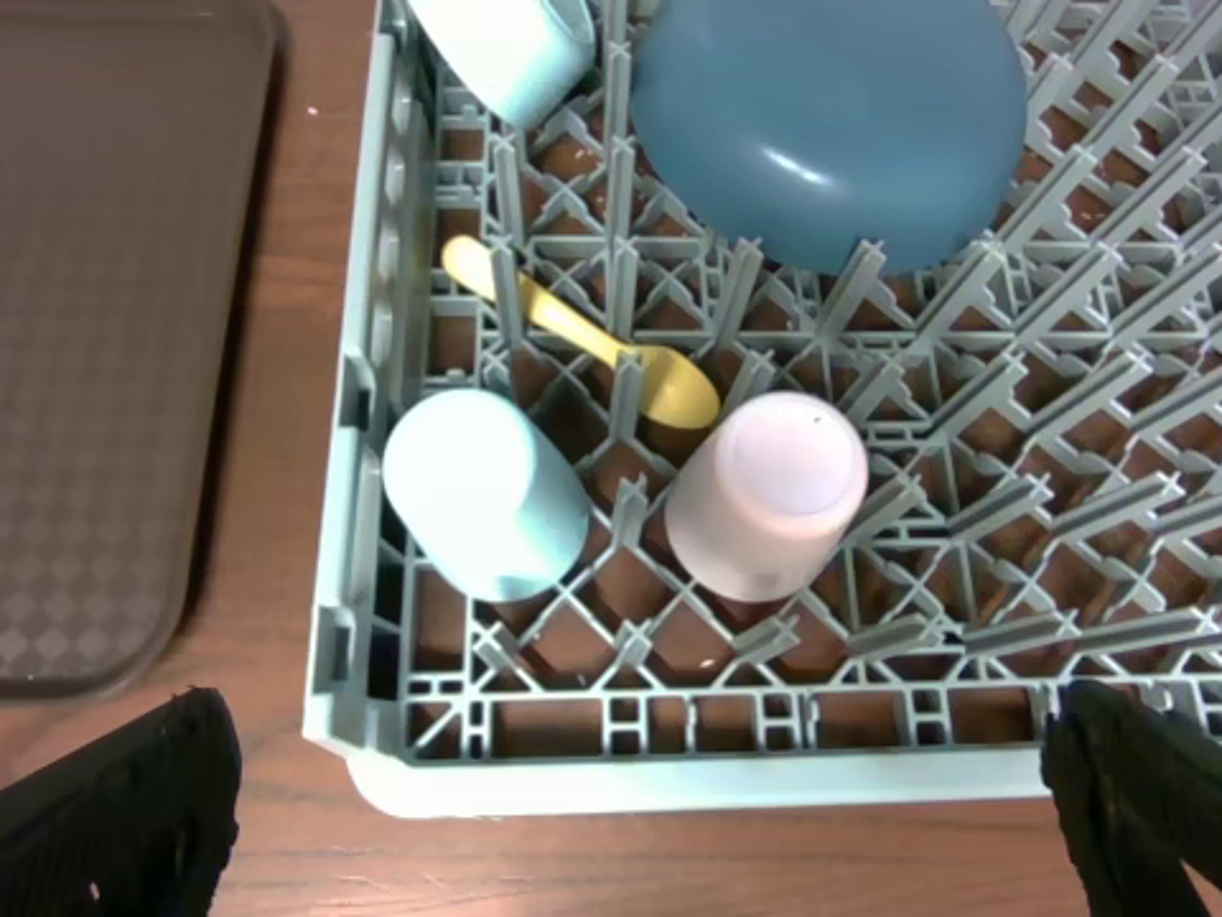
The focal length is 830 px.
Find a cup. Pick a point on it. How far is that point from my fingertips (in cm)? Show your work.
Where the fingertips would meet: at (624, 758), depth: about 9.5 cm
Cup: at (767, 495), depth: about 29.1 cm
Forward = object depth - fingertip depth = 29.1 - 9.5 = 19.6 cm
Right of the fingertips: about 5.0 cm
Down from the fingertips: about -2.1 cm
Total distance = sqrt(forward^2 + right^2 + down^2) = sqrt(19.6^2 + 5.0^2 + (-2.1)^2) = 20.3 cm
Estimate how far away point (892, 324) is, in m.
0.43
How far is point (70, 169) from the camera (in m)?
0.45
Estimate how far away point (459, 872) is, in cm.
34.6
